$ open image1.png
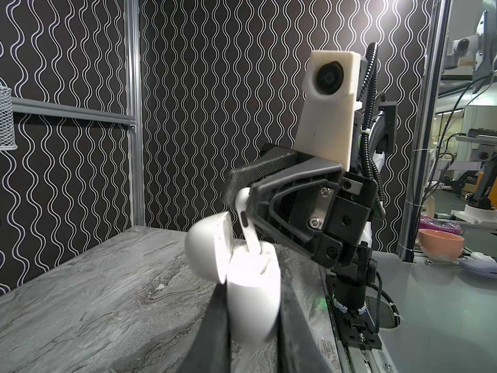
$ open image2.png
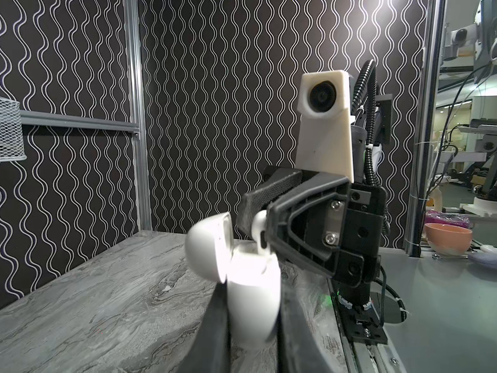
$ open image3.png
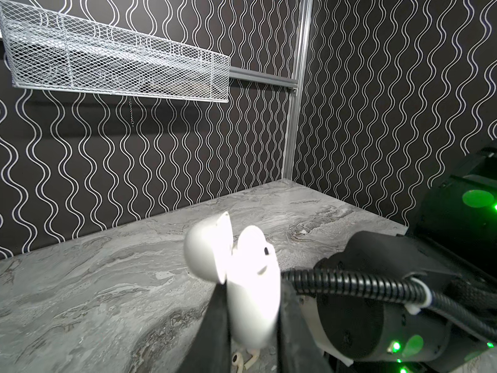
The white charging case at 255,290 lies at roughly 7.3 centimeters from the camera.
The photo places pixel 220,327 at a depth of 7.5 centimeters.
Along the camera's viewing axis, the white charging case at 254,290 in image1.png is 7.4 centimeters out.
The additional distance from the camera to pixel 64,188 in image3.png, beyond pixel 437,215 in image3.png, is 33.8 centimeters.
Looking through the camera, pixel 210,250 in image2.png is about 8.0 centimeters away.
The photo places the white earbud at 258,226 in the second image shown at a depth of 9.8 centimeters.
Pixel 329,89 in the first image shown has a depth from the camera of 14.4 centimeters.
